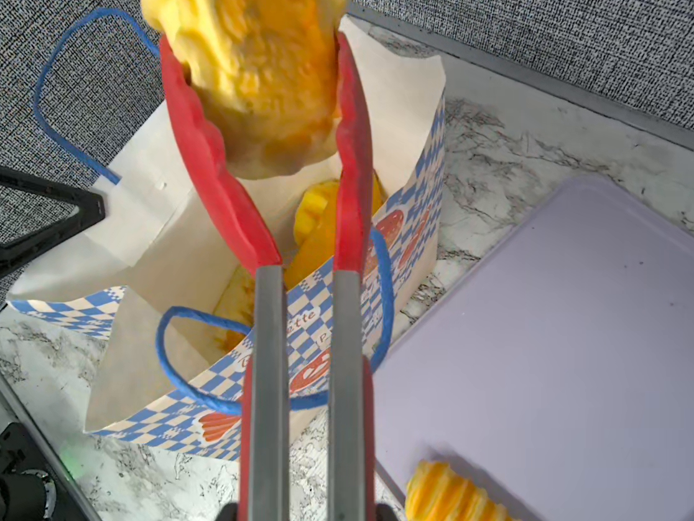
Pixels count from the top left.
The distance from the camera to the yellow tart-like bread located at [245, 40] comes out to 0.112 meters.
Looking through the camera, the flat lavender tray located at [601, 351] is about 0.428 meters away.
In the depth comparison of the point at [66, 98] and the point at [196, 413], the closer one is the point at [196, 413].
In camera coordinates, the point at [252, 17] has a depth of 0.113 meters.
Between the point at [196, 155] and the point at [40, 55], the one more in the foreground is the point at [196, 155].
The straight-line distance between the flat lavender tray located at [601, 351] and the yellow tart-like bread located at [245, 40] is 0.440 meters.
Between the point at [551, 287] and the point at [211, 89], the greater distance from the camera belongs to the point at [551, 287].
